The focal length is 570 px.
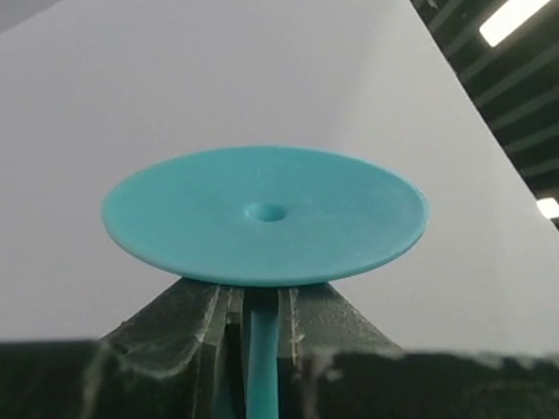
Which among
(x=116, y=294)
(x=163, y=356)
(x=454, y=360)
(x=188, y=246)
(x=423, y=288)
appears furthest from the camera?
(x=423, y=288)

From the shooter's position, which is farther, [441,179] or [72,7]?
[441,179]

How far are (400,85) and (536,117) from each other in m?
2.310

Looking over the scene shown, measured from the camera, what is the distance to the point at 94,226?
0.681m

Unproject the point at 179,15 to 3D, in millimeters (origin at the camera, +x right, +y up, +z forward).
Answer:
(-130, 254, 725)

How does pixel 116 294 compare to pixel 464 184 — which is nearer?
pixel 116 294

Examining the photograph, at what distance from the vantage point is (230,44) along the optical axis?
732 mm

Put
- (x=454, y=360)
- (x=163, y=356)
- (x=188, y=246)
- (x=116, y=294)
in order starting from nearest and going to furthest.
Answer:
(x=454, y=360) < (x=163, y=356) < (x=188, y=246) < (x=116, y=294)

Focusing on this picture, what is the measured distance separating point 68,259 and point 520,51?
2490 millimetres

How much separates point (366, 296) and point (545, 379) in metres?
0.716

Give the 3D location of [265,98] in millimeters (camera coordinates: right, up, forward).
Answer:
(-19, 144, 732)

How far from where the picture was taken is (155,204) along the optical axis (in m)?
0.127

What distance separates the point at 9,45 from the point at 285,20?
351mm

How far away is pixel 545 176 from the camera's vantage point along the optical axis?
9.844ft

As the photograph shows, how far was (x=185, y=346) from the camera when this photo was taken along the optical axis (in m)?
0.074

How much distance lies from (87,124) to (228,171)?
1.970ft

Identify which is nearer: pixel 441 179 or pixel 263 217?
pixel 263 217

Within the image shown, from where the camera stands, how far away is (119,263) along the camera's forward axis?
680 mm

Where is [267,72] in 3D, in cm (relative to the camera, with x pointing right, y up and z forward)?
(-1.5, 18.0, 73.6)

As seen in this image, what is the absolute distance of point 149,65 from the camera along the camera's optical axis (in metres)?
0.713

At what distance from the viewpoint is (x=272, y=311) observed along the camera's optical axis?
0.348 ft

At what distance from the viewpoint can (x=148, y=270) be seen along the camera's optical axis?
0.685 metres

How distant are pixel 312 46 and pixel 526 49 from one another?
215.9cm
